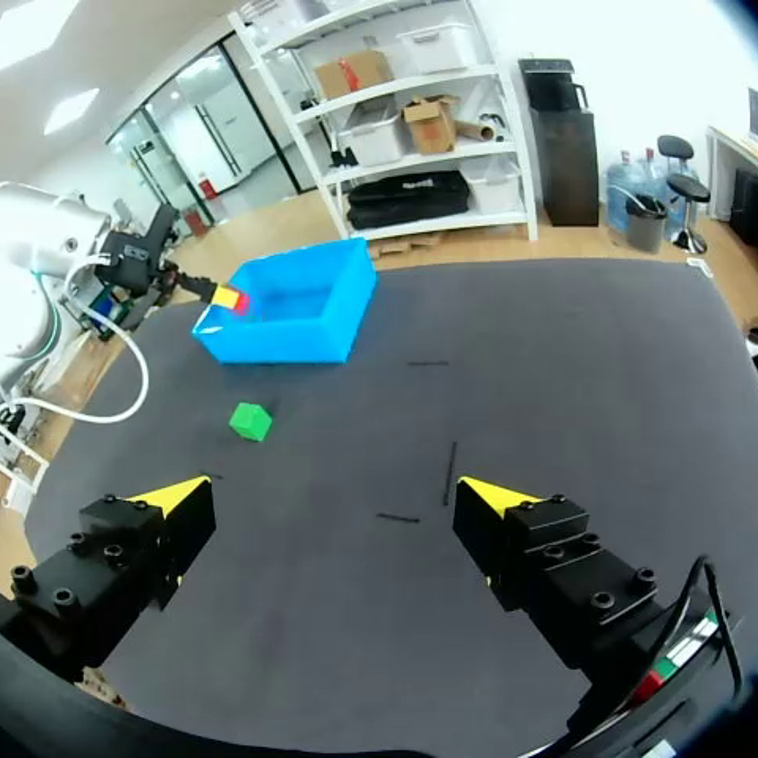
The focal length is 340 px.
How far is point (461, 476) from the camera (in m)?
0.254
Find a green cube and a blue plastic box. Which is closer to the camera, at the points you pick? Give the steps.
Green cube: pixel (253, 422), depth ≈ 34.9 cm
Blue plastic box: pixel (308, 292), depth ≈ 52.0 cm
Comparison: 34.9 < 52.0
Answer: green cube
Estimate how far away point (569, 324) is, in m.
0.302
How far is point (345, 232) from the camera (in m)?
1.907
